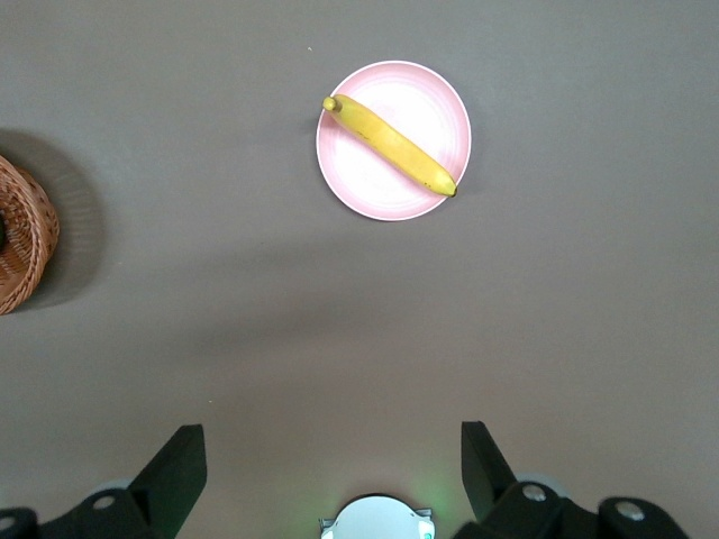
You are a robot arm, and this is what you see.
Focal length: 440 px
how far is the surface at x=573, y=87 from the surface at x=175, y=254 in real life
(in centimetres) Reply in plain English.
distance from the surface at x=175, y=254 to the surface at x=573, y=87 is roughly 58.1 cm
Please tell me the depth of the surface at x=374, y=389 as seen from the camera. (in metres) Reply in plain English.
The surface at x=374, y=389 appears at a camera distance of 0.662 m.
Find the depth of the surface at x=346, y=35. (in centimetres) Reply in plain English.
The camera is separated from the surface at x=346, y=35 by 54.5 cm.
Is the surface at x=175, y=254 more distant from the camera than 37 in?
No
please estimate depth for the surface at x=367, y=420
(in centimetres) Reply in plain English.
From the lens, the surface at x=367, y=420 is about 67.5 cm away.
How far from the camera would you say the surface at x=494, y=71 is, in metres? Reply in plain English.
The z-distance from the camera to the surface at x=494, y=71 is 0.552 m.
